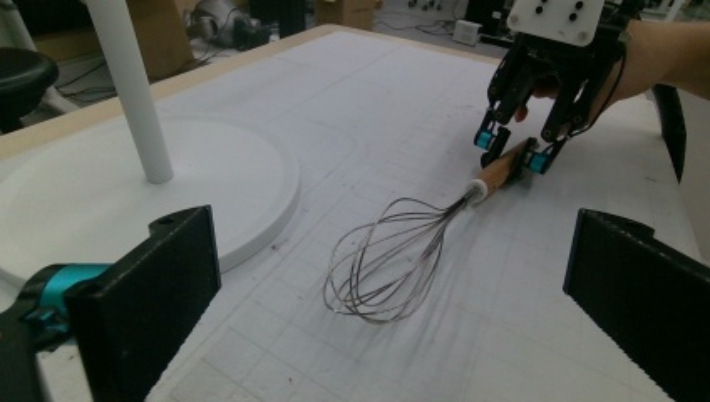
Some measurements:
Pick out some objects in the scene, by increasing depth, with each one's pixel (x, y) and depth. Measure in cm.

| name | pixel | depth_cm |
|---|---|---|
| white round stand | [87, 198] | 24.9 |
| black stool | [25, 74] | 92.0 |
| cardboard box | [164, 46] | 199.9 |
| cardboard box | [76, 44] | 215.9 |
| white power adapter | [464, 32] | 306.5 |

